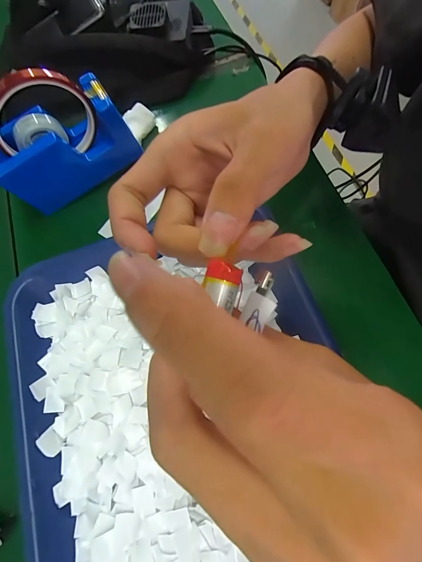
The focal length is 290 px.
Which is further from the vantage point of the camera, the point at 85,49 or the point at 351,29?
the point at 85,49

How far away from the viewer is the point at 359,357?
0.933 feet

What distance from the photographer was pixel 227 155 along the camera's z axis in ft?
0.472

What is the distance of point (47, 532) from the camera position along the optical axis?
208 millimetres

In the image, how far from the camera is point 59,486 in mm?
226

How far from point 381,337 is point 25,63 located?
0.491m

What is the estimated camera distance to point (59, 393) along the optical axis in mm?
248

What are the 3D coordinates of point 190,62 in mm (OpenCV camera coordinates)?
(-25, -270, 343)

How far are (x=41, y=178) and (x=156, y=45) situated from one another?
20.6 centimetres

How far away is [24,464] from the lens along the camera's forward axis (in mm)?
217

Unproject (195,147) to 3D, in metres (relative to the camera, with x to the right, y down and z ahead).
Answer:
(-0.008, -0.067, 0.140)

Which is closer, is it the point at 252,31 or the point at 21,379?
the point at 21,379

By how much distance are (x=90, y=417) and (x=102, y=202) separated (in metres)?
0.235

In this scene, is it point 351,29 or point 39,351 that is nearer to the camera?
point 39,351

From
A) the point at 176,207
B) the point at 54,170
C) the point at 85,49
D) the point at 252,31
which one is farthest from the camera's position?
the point at 252,31

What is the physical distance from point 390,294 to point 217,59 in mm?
366

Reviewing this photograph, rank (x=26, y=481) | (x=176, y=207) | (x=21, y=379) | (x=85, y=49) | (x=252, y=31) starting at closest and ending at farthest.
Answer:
1. (x=176, y=207)
2. (x=26, y=481)
3. (x=21, y=379)
4. (x=85, y=49)
5. (x=252, y=31)

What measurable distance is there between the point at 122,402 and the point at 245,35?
76.35 inches

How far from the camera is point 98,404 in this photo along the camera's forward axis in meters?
0.242

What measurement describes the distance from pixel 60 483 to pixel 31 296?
15.3cm

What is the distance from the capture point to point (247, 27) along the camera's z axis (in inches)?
60.09

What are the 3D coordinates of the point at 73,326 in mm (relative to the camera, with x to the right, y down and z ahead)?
(-127, 41, 269)

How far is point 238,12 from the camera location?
5.054 feet
